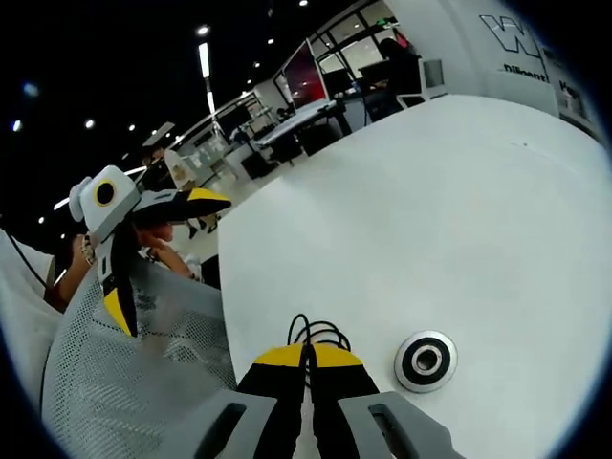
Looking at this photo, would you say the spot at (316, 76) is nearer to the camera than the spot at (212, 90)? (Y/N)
Y
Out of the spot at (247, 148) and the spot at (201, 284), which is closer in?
the spot at (201, 284)
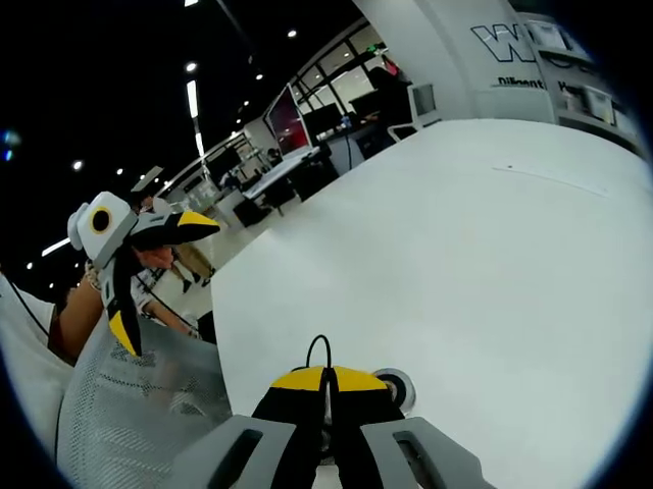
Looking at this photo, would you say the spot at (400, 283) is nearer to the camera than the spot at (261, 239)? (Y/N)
Y
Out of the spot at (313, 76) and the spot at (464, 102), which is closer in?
the spot at (464, 102)
